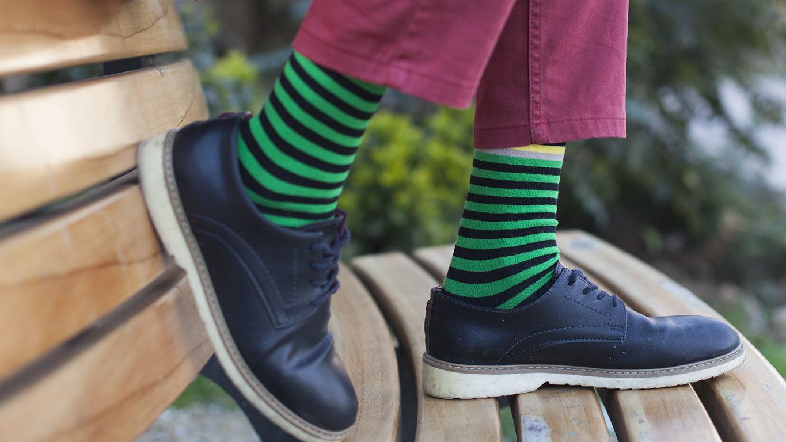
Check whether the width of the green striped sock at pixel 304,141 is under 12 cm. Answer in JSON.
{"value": true}
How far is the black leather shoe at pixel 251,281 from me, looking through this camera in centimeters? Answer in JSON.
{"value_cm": 108.3}
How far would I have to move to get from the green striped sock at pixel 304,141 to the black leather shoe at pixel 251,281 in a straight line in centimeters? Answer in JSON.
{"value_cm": 12.6}
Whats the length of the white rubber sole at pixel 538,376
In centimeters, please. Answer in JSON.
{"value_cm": 31.1}
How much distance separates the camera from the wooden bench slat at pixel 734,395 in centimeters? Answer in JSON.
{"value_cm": 124.5}
